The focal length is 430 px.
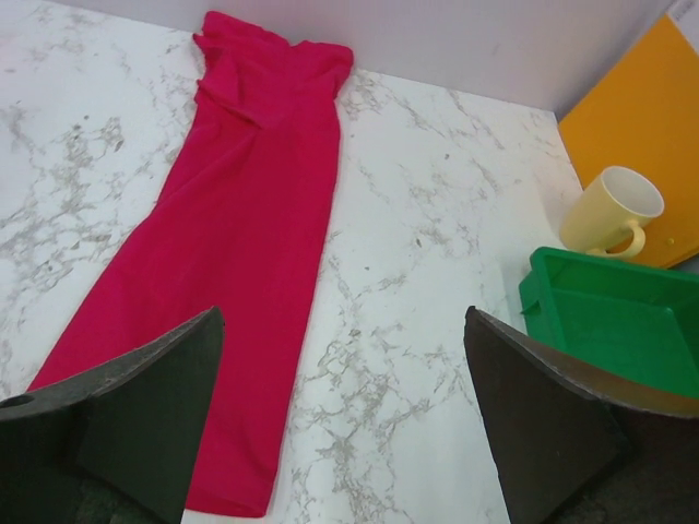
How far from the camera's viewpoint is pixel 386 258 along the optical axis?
1.638 feet

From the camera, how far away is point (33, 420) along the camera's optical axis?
0.062 metres

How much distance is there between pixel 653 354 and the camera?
1.657 ft

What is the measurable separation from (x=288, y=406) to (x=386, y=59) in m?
0.565

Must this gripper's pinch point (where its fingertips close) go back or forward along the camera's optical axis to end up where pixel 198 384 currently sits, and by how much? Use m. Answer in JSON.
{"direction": "back", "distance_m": 0.023}

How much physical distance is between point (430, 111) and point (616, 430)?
2.207 ft

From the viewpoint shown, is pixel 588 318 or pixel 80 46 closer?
pixel 588 318

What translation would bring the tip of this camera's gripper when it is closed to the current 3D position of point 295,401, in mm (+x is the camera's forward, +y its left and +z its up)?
(241, 46, -106)

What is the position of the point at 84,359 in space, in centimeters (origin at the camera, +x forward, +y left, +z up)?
(36.2, 22.5, -8.3)

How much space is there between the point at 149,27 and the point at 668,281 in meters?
0.796

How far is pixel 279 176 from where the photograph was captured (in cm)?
51.7

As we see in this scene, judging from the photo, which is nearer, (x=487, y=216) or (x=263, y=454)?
(x=263, y=454)

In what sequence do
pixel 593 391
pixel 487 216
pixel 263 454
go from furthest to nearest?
pixel 487 216, pixel 263 454, pixel 593 391

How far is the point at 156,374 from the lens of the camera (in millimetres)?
99

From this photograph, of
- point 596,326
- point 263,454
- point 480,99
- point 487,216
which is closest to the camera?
point 263,454

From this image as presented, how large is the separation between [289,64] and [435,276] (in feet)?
1.246

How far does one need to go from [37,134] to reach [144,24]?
270 millimetres

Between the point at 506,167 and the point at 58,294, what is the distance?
59.1 centimetres

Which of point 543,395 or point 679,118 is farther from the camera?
point 679,118

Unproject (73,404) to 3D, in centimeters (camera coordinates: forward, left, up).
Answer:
(7.3, 4.7, -2.4)

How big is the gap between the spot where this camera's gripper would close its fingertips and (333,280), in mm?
320

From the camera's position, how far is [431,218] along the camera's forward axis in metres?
0.549

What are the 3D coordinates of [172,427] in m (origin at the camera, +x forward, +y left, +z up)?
(0.107, 0.044, -0.042)

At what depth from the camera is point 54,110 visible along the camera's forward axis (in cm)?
51.5

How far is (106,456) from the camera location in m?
0.079

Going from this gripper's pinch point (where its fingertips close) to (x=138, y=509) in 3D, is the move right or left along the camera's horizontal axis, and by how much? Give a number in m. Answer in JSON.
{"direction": "left", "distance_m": 0.043}

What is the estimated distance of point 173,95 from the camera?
0.574 meters
